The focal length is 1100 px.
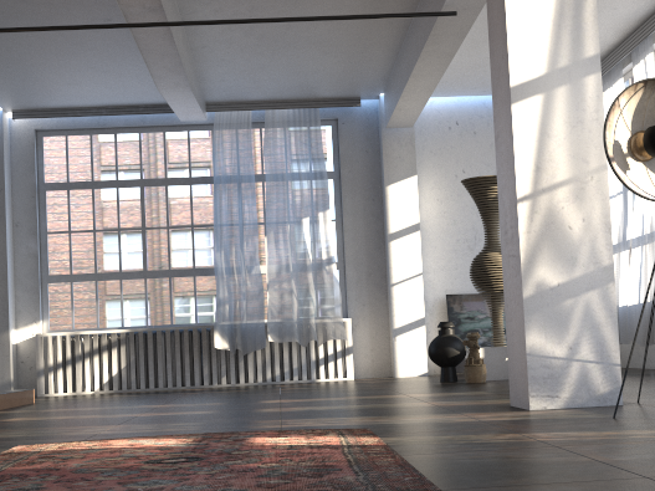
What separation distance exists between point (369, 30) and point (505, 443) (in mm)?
8385

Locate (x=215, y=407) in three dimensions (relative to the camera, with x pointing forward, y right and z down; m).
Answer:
(9.31, -0.95, 1.37)

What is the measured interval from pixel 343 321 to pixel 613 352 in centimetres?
897

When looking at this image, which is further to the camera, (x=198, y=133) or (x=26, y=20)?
(x=198, y=133)

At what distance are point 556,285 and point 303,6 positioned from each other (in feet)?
18.4

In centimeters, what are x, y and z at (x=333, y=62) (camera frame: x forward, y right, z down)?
(1368, 8, -225)

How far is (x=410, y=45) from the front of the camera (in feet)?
40.4

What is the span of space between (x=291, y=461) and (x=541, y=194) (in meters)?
3.20

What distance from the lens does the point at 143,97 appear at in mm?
15032

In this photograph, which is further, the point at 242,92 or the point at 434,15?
the point at 242,92

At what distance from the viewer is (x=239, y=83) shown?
14521 mm

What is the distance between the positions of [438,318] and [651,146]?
374 inches

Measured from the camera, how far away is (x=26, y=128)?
15.7m

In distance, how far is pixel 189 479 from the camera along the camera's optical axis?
3841 millimetres

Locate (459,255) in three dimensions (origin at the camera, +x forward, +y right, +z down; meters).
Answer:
(15.78, 1.89, 0.15)

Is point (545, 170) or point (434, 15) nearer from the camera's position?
point (545, 170)

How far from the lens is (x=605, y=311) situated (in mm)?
6787

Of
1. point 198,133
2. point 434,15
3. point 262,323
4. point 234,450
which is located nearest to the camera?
point 234,450

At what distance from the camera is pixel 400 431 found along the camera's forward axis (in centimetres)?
555

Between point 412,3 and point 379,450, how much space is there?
7.69 meters

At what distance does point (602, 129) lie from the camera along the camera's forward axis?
6.90 metres

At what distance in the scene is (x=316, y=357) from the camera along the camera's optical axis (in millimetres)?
15232

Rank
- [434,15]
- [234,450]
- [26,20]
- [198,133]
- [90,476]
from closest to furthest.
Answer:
[90,476] < [234,450] < [434,15] < [26,20] < [198,133]
